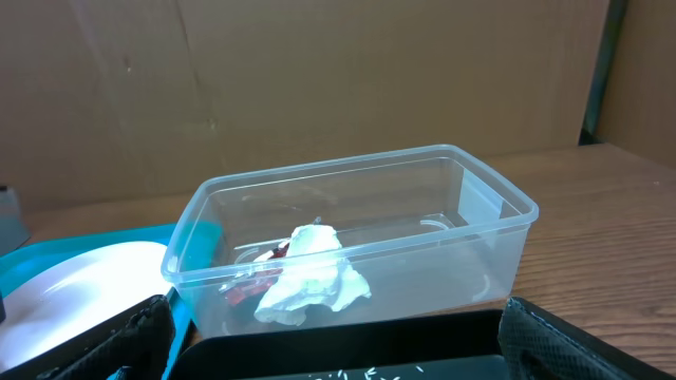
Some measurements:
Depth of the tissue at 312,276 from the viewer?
about 28.0 cm
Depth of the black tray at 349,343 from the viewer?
about 26.8 cm
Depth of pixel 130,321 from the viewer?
about 7.7 cm
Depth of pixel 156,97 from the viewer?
about 55.3 cm
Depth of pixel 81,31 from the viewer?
about 50.3 cm
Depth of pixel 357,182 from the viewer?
about 43.9 cm
